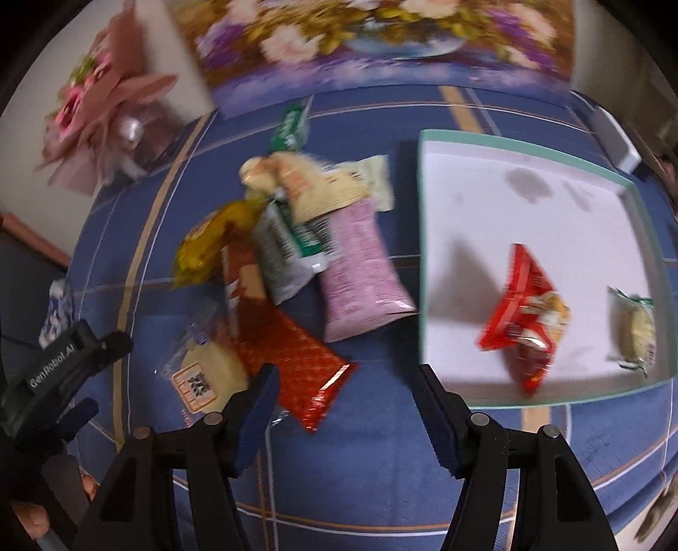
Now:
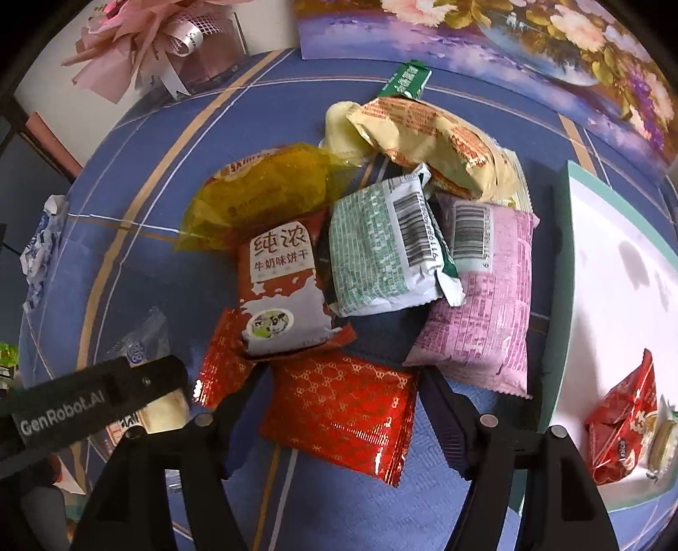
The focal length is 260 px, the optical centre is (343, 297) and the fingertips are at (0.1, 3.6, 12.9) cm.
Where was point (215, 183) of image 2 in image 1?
[187, 242]
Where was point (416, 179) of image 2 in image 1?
[272, 210]
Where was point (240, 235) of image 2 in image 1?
[211, 269]
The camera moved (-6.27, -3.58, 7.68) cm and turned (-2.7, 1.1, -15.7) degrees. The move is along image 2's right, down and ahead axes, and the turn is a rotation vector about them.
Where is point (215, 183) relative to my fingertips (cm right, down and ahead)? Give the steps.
Same point in image 1: (187, 242)
Lens distortion: too large to triangulate
Depth by eye ≈ 13.1 cm
Right of the camera ≈ -7.6 cm
Down from the camera ≈ -6.8 cm
From the fingertips = (right, down, depth) - fingertips = (-7.6, -6.8, 13.1) - (0.1, 3.6, 12.9) = (-7.7, -10.4, 0.2) cm
If I closed now, would that point be between the fingertips? no
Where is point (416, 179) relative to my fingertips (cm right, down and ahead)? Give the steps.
Same point in image 1: (272, 210)
Lens distortion: too large to triangulate
Depth by eye ≈ 11.6 cm
Right of the camera ≈ 3.6 cm
Down from the camera ≈ -5.8 cm
From the fingertips = (right, down, depth) - fingertips = (3.6, -5.8, 11.6) - (0.1, 3.6, 12.9) = (3.5, -9.4, -1.3) cm
If I closed now, would that point be between the fingertips? no
